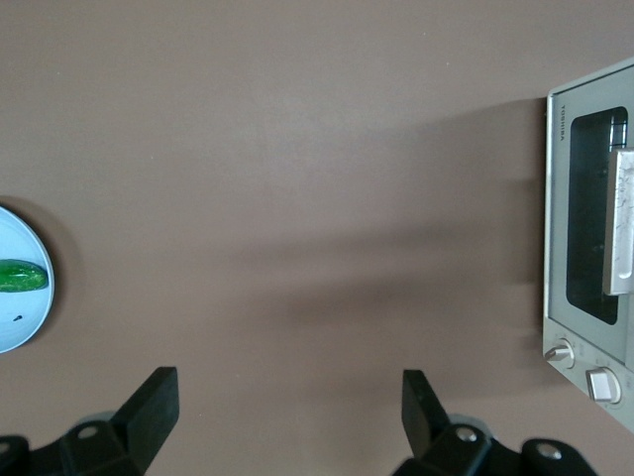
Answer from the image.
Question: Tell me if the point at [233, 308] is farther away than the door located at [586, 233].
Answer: Yes.

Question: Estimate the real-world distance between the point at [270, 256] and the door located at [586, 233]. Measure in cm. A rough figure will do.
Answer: Around 39 cm, point to point.

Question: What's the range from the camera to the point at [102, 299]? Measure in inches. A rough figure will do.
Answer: The depth is 22 in.

